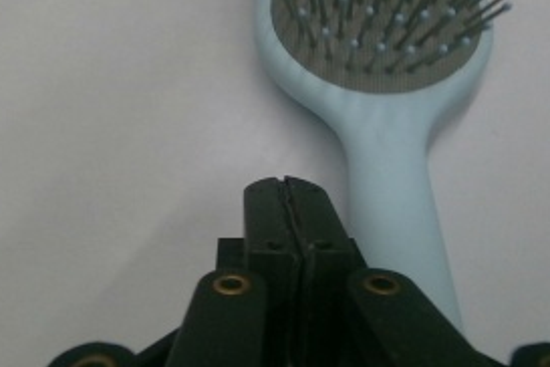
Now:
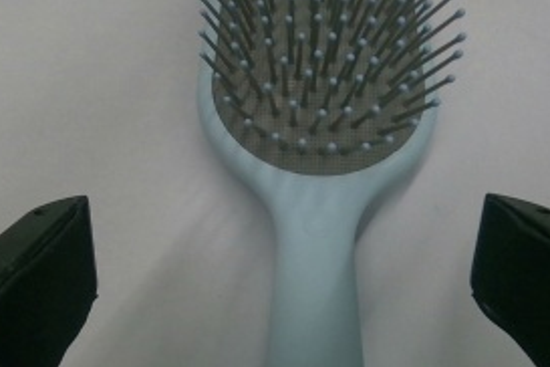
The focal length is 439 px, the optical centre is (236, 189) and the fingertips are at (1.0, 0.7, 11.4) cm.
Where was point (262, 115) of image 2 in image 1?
[327, 37]
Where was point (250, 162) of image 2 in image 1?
[317, 85]
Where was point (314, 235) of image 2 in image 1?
[389, 146]
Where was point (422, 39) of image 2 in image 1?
out of view
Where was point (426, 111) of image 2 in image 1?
[484, 32]
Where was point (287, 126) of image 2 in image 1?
[352, 46]
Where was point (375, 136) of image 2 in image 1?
[439, 53]
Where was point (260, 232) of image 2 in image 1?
[324, 162]
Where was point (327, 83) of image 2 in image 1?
out of view
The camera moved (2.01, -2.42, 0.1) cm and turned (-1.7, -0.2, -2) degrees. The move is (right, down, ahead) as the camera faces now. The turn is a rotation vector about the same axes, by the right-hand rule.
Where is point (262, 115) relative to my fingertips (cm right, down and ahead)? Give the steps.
Match in image 1: (327, 37)
Lens distortion: small
Corrected for the turn = (327, 37) rotated by (1.7, 0.2, 2) degrees = (335, 25)
Parallax in y = 25 - 115 = -90 px
Pixels from centre = 25 - 189 = -164 px
Depth = (focal length · move down - pixels from centre · move ahead) / parallax = (439 · (-2.42) - (-164) · 0.1) / (-90) = (-1062.38 - (-16.4)) / (-90) = -1045.98 / (-90) = 11.6 cm
Right of the camera = (x - centre x) · depth / focal length = (262 - 236) · 11.6 / 439 = 0.7 cm
Down from the camera = (y - centre y) · depth / focal length = (115 - 189) · 11.6 / 439 = -2.0 cm
From the fingertips = (right, down, depth) - fingertips = (0.7, -2.0, 11.6) - (1.0, 0.7, 11.4) = (-0.3, -2.7, 0.2) cm
If I closed now, would that point be between the fingertips? no
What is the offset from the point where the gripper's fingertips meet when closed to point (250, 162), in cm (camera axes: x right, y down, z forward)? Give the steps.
Match in image 1: (317, 85)
Lens distortion: small
Corrected for the turn = (317, 85) rotated by (1.7, 0.2, 2) degrees = (323, 74)
Parallax in y = 74 - 162 = -88 px
Pixels from centre = 74 - 189 = -115 px
Depth = (focal length · move down - pixels from centre · move ahead) / parallax = (439 · (-2.42) - (-115) · 0.1) / (-88) = (-1062.38 - (-11.5)) / (-88) = -1050.88 / (-88) = 11.9 cm
Right of the camera = (x - centre x) · depth / focal length = (250 - 236) · 11.9 / 439 = 0.4 cm
Down from the camera = (y - centre y) · depth / focal length = (162 - 189) · 11.9 / 439 = -0.7 cm
From the fingertips = (right, down, depth) - fingertips = (0.4, -0.7, 11.9) - (1.0, 0.7, 11.4) = (-0.6, -1.4, 0.5) cm
If I closed now, would that point be between the fingertips? maybe
